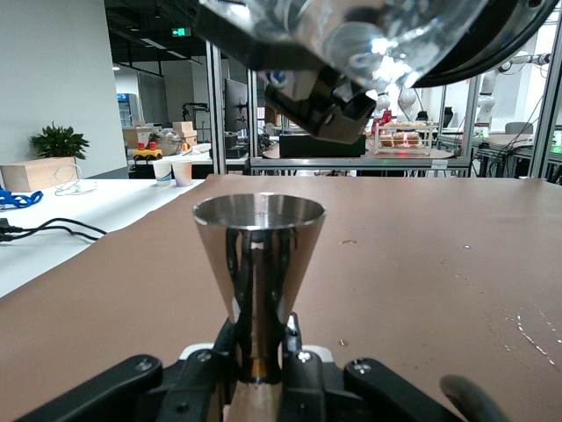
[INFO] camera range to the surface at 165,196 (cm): 104.1
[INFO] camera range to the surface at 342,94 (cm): 22.2
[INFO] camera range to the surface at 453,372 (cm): 30.4
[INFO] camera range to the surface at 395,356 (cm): 32.5
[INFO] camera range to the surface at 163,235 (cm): 67.4
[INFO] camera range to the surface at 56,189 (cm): 116.9
